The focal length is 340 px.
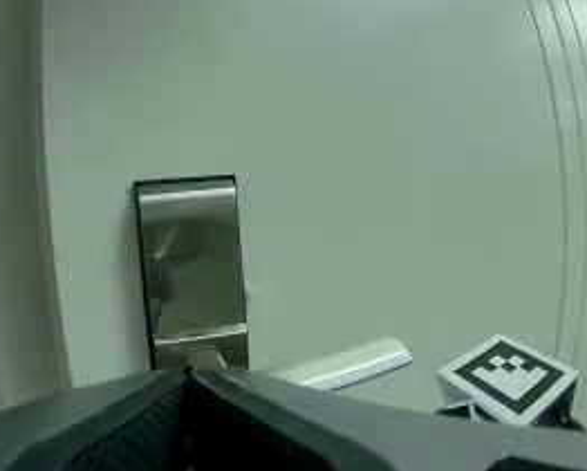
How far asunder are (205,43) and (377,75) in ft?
0.47

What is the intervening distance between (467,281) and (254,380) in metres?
0.29

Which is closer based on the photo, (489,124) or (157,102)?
(157,102)

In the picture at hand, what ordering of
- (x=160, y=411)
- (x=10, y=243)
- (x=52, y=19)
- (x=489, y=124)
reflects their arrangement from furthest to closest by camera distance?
(x=489, y=124) > (x=10, y=243) > (x=52, y=19) > (x=160, y=411)

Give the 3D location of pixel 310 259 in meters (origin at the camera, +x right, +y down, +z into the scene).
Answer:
(0.012, 0.017, 0.256)

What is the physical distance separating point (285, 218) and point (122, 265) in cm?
11.8

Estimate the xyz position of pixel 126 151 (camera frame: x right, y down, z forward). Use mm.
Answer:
(-105, -54, 194)

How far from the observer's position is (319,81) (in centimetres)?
25.0

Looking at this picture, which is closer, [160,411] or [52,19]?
[160,411]

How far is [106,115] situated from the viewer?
0.19 metres

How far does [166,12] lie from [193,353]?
0.783ft

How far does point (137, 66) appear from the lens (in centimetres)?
19.2

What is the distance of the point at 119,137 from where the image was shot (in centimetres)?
19.1

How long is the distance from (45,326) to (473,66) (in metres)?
0.47

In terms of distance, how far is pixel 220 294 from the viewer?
0.717 feet

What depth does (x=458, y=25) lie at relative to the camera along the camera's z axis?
0.32 metres

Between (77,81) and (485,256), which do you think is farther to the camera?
(485,256)

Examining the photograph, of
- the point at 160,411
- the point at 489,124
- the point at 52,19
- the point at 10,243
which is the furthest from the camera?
the point at 489,124

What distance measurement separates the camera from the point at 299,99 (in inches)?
9.58

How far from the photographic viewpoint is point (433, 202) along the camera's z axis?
0.30 meters

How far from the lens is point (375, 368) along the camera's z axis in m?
0.21

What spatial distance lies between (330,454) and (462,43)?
38.5cm

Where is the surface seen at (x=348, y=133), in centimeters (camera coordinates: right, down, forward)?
(4.4, -7.7, 26.3)
